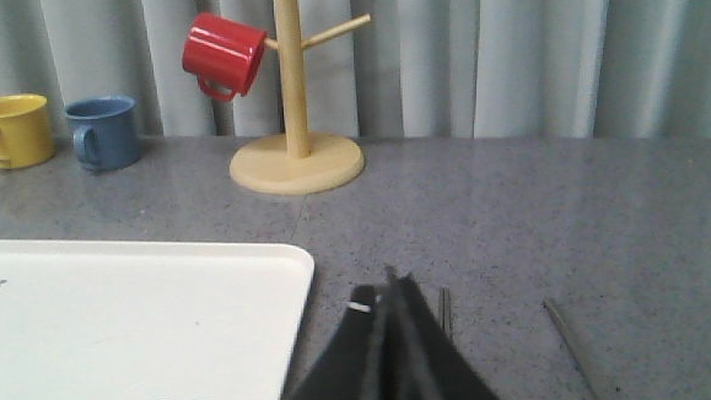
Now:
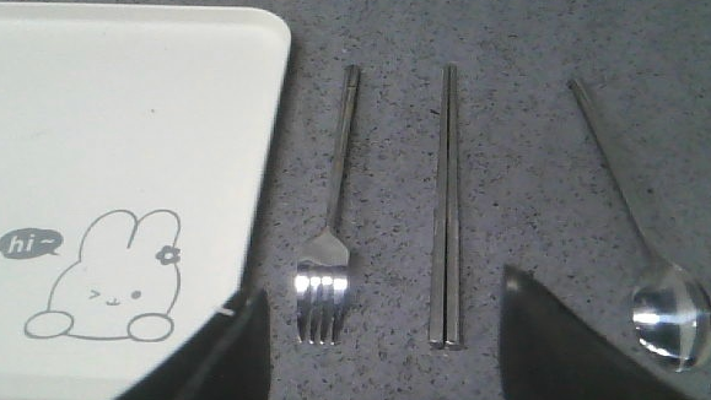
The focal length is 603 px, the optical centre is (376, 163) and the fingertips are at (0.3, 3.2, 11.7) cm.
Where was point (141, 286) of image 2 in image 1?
out of view
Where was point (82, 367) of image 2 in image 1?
out of view
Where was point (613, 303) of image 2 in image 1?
out of view
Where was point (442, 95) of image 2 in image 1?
[438, 311]
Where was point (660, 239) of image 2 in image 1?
out of view
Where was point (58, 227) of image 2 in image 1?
out of view
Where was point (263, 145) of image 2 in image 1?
[287, 349]
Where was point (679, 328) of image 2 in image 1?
out of view
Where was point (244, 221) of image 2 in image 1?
out of view
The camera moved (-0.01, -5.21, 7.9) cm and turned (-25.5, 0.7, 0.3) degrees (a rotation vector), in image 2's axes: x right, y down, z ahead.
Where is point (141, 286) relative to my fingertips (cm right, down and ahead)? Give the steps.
Same point in image 1: out of view, so can't triangulate
Estimated depth ≈ 29.0 cm
Right of the camera = (x − centre x) × depth ÷ focal length = (141 − 376) × 29.0 ÷ 603 = -11.3 cm
Down from the camera = (y − centre y) × depth ÷ focal length = (286 − 163) × 29.0 ÷ 603 = 5.9 cm
Offset = (right, down, depth) − fingertips = (-11.3, 5.9, 29.0) − (0.3, 3.2, 11.7) = (-11.6, 2.7, 17.3) cm
Would closing now pinch that exact spot? no
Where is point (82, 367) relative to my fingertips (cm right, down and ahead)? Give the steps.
Same point in image 1: out of view, so can't triangulate
Estimated depth ≈ 26.6 cm
Right of the camera ≈ -12.8 cm
Down from the camera ≈ 8.9 cm
Offset = (right, down, depth) − fingertips = (-12.8, 8.9, 26.6) − (0.3, 3.2, 11.7) = (-13.1, 5.7, 14.9) cm
Would closing now pinch that exact spot? no
